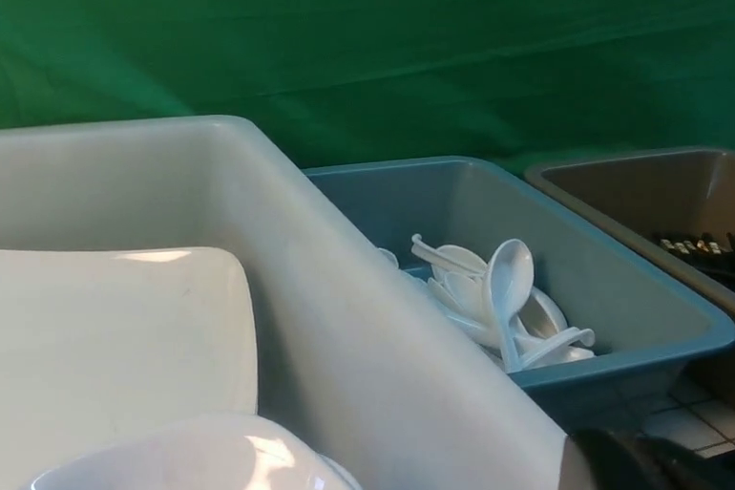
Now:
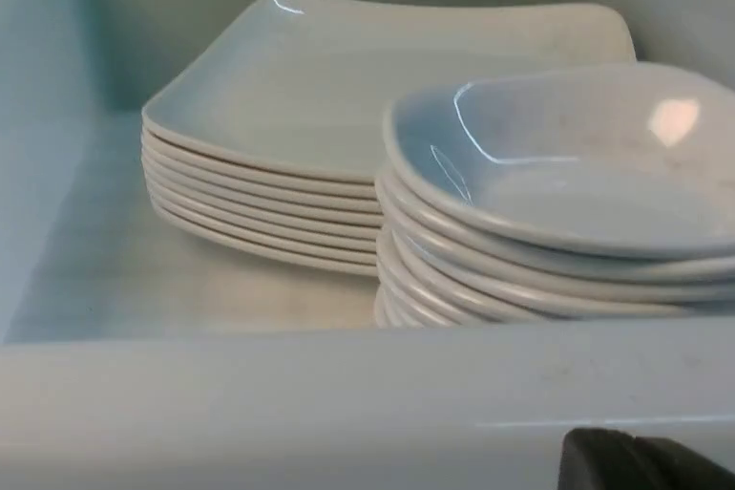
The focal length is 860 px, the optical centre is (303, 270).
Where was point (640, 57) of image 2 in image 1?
[260, 294]
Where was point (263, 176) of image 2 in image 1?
out of view
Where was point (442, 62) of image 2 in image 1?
[80, 321]
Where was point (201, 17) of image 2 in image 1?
out of view
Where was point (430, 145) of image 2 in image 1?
out of view
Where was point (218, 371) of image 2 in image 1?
out of view
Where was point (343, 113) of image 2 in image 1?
out of view
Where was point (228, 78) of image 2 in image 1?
out of view
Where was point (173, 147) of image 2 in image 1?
out of view
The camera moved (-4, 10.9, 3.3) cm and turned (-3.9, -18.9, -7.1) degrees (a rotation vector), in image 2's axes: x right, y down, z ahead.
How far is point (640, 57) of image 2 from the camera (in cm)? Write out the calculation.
In image 1: (260, 294)
Lens distortion: small
Without the rotation = (260, 294) rotated by (3.9, 18.9, 7.1) degrees = (551, 247)
Parallax in y = 247 - 57 = 190 px
Pixels from centre = 247 - 270 = -23 px
Depth = (focal length * move down - pixels from centre * move ahead) / parallax = (860 * 10.9 - (-23) * 3.3) / 190 = (9374 - (-75.9)) / 190 = 9449.9 / 190 = 49.7 cm
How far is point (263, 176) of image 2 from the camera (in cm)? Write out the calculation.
In image 1: out of view, so can't triangulate
Depth ~ 37.8 cm
